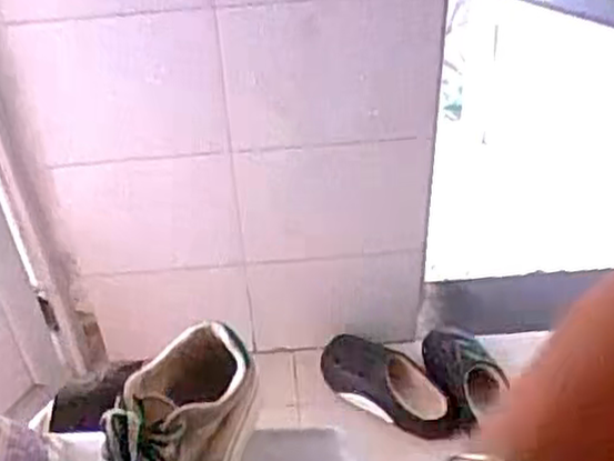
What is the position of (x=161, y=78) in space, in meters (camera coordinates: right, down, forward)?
(-0.228, -0.237, 1.279)

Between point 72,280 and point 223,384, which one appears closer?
point 223,384

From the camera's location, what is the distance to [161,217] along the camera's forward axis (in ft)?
4.680

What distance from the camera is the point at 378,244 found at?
1474 millimetres

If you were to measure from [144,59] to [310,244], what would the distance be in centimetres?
42.9

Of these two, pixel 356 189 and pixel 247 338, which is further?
pixel 247 338

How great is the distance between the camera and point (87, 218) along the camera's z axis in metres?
1.400

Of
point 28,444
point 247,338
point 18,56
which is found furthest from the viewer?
point 247,338

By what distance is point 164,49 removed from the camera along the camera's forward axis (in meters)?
1.238

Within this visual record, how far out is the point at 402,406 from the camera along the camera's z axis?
1465 millimetres

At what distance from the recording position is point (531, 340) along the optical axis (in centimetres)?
156.3

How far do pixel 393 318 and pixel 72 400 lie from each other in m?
0.645

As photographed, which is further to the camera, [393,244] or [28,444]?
[393,244]

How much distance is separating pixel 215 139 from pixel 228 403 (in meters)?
0.851

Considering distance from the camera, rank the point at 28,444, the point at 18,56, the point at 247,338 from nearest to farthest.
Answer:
the point at 28,444
the point at 18,56
the point at 247,338

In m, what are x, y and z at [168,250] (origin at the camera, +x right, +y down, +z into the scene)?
(-0.250, 0.037, 1.452)

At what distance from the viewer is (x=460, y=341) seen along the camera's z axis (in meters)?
1.555

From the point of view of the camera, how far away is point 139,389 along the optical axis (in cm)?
57.4

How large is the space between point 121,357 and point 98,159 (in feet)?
1.388

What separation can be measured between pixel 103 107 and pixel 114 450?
851 mm

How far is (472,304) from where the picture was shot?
166.2cm

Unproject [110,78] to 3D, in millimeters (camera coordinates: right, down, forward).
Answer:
(-302, -233, 1253)

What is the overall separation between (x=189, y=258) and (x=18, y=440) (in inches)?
35.20
